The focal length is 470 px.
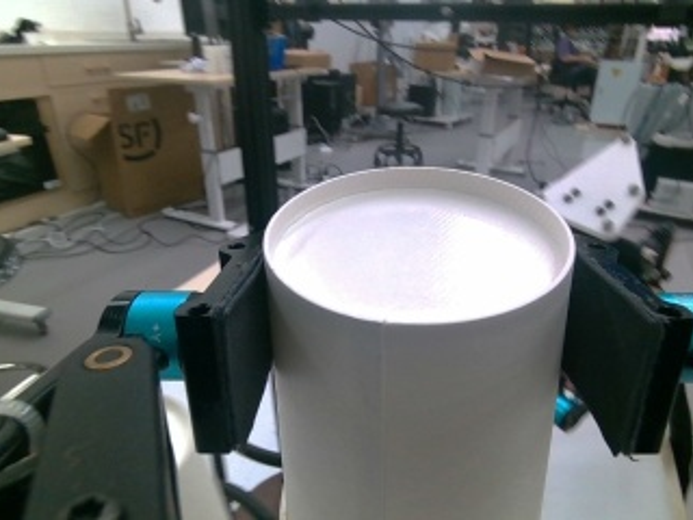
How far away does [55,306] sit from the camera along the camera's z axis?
70.11 inches

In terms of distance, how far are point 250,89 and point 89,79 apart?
1.74 meters

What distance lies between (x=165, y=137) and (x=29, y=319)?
1306 millimetres

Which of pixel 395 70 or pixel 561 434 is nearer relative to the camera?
pixel 561 434

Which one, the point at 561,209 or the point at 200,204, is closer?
the point at 561,209

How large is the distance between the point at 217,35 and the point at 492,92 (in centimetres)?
156.6

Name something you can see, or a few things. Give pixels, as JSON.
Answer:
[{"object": "white paper cup", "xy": [421, 358]}]

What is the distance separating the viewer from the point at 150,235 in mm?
2363

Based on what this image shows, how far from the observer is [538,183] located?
120.47 inches

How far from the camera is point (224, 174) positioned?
233.3cm

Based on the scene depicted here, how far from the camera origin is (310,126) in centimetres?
402.3

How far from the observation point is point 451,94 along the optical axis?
504.3 centimetres

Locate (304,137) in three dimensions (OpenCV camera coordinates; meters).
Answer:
(-0.249, -0.734, 2.835)

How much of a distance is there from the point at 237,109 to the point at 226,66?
3.200 ft

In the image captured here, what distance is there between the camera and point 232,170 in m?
2.37

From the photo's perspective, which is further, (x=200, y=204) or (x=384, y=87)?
(x=384, y=87)

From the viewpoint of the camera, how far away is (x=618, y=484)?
1.141 ft

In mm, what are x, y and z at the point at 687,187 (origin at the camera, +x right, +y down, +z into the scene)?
(1789, -381, 2356)
